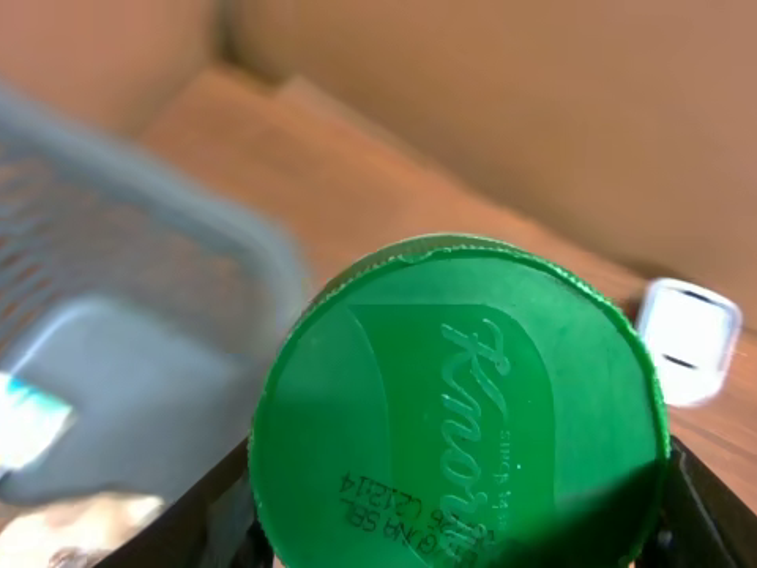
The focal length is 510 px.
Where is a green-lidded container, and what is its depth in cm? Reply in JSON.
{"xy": [459, 411], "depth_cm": 7.4}
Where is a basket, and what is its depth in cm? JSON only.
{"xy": [65, 269], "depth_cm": 44.7}
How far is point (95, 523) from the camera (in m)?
0.415
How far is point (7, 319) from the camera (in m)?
0.437
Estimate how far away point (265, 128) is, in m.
0.671
